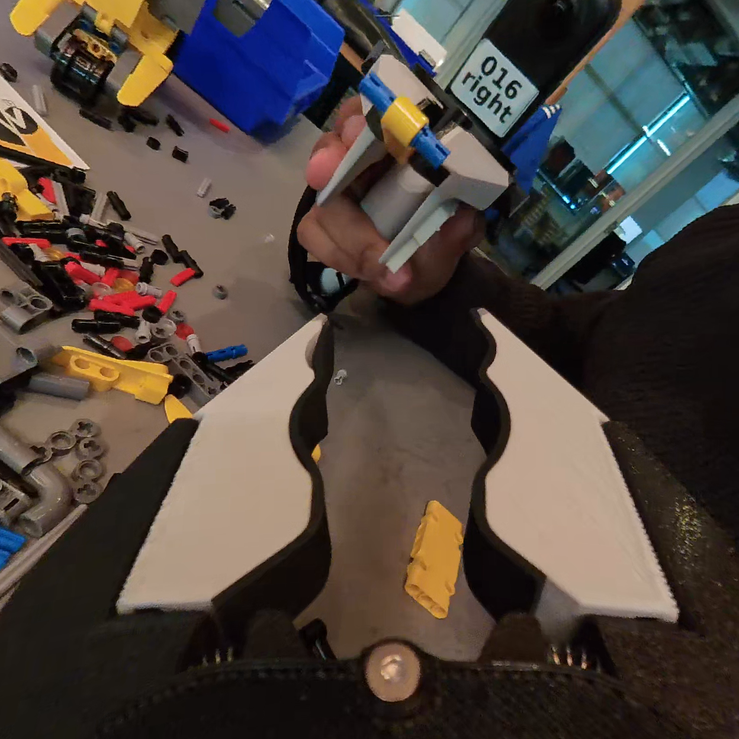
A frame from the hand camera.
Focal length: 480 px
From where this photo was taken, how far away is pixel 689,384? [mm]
Approximately 248 mm.
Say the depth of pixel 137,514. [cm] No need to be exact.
8 cm or so.
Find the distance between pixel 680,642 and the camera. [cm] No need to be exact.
That's 6 cm.
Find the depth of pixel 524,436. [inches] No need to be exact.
Approximately 3 in.
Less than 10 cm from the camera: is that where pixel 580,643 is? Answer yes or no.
yes
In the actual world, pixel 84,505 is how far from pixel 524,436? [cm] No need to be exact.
Approximately 13 cm.
